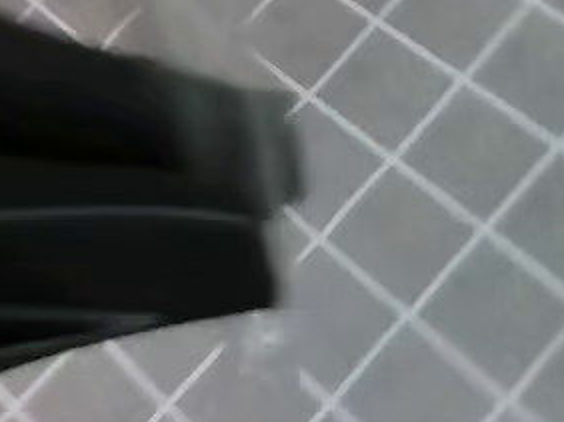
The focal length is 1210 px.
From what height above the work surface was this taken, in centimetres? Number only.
35.1
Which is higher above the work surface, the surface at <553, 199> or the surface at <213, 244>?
surface at <213, 244>
